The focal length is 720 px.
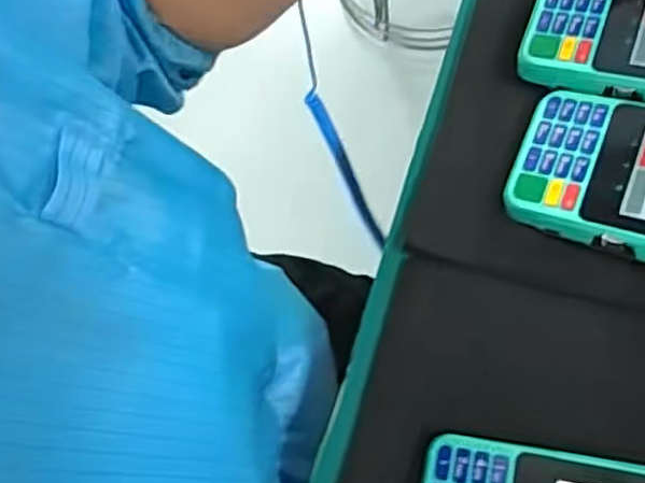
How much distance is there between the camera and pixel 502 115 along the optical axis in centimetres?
38.3

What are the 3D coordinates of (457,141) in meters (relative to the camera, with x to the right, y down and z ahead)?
(0.074, -0.055, 0.386)

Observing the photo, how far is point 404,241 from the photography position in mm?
380

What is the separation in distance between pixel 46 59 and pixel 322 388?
29.1cm

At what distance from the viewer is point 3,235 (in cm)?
19.8

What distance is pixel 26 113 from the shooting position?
21.1 cm

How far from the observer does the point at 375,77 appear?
1.298 m

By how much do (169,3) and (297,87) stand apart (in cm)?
77.6

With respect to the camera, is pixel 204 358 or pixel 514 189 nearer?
pixel 204 358

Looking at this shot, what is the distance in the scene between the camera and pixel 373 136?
1.292 m

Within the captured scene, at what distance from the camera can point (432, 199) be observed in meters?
0.382

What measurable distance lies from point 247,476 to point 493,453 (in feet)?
0.369

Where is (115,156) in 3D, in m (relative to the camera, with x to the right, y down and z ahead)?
(-0.063, -0.027, 0.230)

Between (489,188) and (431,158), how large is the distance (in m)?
0.036

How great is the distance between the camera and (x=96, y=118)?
223 mm

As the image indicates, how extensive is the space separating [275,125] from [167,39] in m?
0.770

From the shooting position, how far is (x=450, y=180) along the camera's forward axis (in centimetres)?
38.3

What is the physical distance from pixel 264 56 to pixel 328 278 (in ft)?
2.143

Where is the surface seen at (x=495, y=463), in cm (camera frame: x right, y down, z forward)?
(7.5, 9.3, 31.6)
